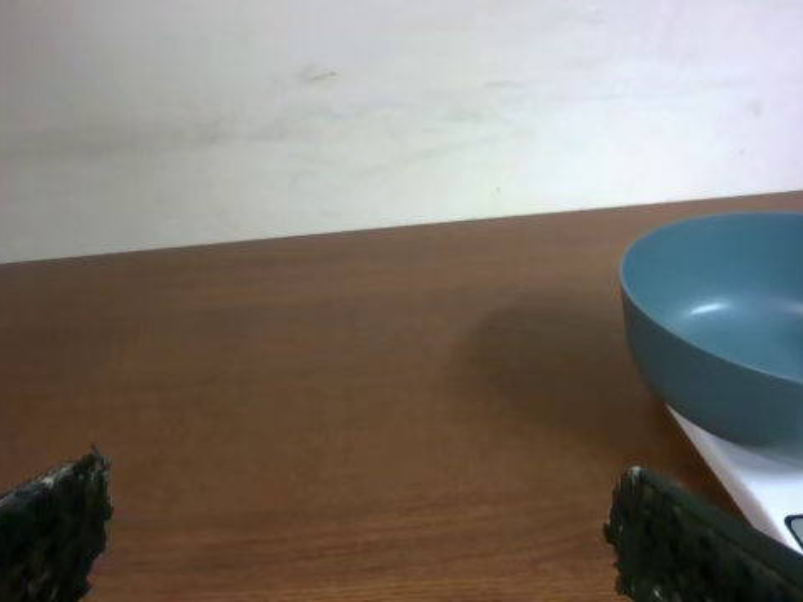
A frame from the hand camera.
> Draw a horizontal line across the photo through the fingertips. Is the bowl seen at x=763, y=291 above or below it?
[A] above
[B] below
A
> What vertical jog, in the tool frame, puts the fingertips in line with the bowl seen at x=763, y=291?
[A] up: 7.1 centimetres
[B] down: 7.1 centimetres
B
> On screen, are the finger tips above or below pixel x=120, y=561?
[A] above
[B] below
A
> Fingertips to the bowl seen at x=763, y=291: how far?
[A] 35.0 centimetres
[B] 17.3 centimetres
A
